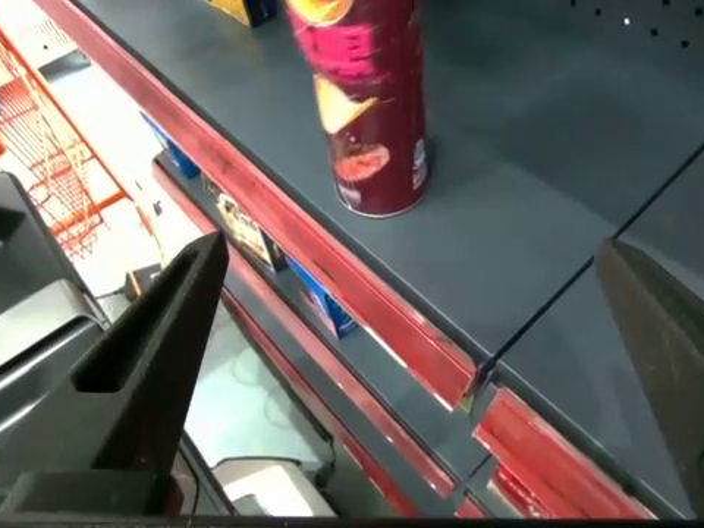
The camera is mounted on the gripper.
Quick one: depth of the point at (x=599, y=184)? about 12.6 inches
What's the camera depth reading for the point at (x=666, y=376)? about 3.5 inches
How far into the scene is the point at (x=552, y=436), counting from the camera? about 9.3 inches
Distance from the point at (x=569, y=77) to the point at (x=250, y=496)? about 33.1 inches
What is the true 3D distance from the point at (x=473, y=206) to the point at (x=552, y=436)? about 6.2 inches
